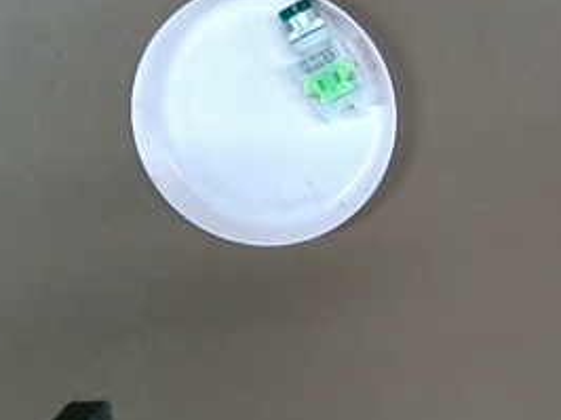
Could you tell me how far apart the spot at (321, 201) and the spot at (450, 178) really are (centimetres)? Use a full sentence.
A straight line from the spot at (321, 201) to the spot at (450, 178) would be 9.4 cm long.
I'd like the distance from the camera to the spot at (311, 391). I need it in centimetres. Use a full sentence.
The spot at (311, 391) lies at roughly 63.9 cm from the camera.
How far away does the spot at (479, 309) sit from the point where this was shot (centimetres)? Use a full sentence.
The spot at (479, 309) is at a depth of 59.5 cm.
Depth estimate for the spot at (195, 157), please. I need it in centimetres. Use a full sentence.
The camera is separated from the spot at (195, 157) by 60.3 cm.
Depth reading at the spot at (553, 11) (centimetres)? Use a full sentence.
Seen from the camera, the spot at (553, 11) lies at a depth of 52.6 cm.
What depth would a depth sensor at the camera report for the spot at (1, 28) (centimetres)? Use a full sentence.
From where the picture was taken, the spot at (1, 28) is about 60.8 cm away.
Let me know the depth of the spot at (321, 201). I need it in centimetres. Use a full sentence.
The spot at (321, 201) lies at roughly 59.4 cm from the camera.
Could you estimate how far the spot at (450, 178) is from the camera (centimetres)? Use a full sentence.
The distance between the camera and the spot at (450, 178) comes out to 57.3 cm.
